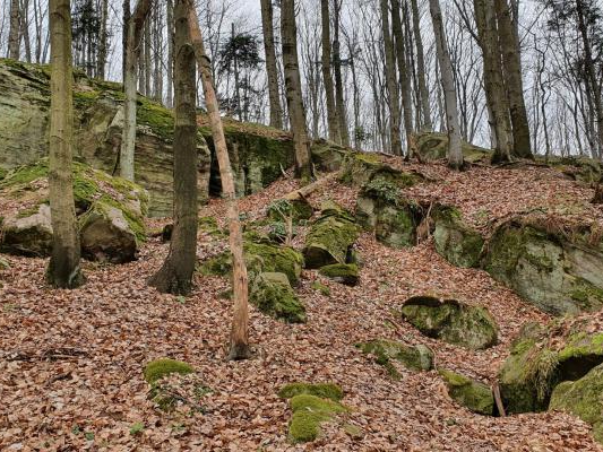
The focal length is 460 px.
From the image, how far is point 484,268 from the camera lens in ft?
37.5

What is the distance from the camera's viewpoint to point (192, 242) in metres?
8.06

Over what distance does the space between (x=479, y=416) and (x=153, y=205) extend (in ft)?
40.0

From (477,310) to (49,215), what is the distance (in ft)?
28.6

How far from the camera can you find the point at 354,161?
1575cm

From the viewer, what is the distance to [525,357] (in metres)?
6.97

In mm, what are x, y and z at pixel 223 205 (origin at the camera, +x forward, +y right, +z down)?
(16470, -2788, -749)

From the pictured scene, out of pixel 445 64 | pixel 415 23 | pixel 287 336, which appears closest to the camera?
pixel 287 336

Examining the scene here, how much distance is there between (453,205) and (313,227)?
4113 millimetres

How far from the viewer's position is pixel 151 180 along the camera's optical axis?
1556cm

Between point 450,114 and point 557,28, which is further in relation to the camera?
point 557,28

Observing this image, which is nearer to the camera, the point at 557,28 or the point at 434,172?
the point at 434,172

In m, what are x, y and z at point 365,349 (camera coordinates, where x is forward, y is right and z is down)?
(7.48, 1.05, 2.02)

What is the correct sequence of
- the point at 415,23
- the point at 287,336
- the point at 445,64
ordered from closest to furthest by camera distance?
the point at 287,336 → the point at 445,64 → the point at 415,23

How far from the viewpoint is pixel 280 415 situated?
5.07m

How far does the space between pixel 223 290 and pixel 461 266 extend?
640 centimetres

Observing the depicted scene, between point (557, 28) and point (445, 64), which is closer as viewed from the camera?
point (445, 64)

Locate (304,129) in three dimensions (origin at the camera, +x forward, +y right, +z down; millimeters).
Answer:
(16203, 122, -3409)

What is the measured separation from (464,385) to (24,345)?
611cm

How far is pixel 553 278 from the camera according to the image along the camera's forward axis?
10.4 metres

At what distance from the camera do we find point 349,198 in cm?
1441

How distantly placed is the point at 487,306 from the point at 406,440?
5999mm

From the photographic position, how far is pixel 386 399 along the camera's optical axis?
6.10 meters
